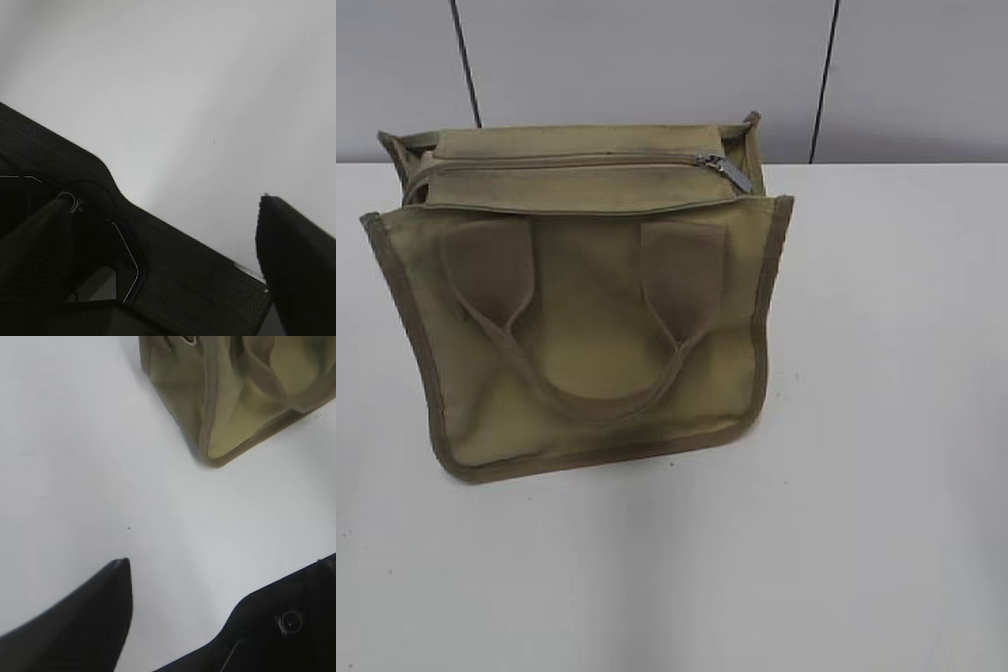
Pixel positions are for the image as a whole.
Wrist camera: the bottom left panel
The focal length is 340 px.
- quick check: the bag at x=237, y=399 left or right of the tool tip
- Right.
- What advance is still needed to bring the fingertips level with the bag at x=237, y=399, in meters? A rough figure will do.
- ~0.24 meters.
